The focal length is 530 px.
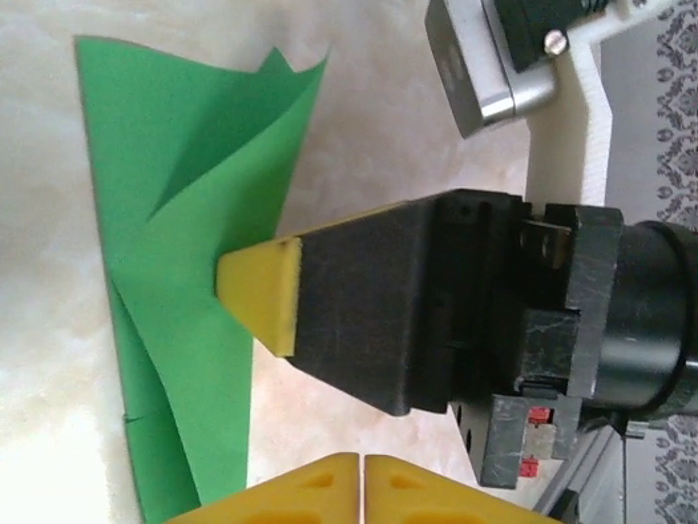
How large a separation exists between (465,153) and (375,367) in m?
0.188

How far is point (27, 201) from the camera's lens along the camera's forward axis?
0.125 meters

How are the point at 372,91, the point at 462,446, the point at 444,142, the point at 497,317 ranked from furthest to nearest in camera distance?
the point at 462,446, the point at 444,142, the point at 372,91, the point at 497,317

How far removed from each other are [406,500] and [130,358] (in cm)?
10.0

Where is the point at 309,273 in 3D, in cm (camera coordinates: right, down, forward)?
(-1.0, 0.3, 13.8)

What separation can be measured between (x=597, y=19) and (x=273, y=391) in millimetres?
148

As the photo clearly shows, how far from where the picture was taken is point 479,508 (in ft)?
0.226

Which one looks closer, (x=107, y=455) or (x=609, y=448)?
(x=107, y=455)

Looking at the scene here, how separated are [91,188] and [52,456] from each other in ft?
0.225

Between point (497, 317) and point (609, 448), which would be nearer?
point (497, 317)

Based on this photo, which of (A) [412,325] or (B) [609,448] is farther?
(B) [609,448]

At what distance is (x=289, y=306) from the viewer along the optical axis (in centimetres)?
13.9

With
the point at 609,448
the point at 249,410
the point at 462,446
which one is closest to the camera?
the point at 249,410

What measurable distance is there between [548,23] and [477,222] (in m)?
0.051

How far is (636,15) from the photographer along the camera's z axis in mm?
129

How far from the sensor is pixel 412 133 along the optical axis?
25.2 cm

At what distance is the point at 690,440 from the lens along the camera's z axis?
577 mm

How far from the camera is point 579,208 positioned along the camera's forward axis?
0.374ft

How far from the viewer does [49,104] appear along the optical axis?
0.423 feet

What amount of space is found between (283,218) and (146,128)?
57 mm

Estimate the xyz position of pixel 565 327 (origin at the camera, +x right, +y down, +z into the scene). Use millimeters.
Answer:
(47, 14, 112)

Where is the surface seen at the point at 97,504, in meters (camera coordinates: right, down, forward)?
(-0.067, 0.065, 0.137)

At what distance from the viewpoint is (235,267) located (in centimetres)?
15.5
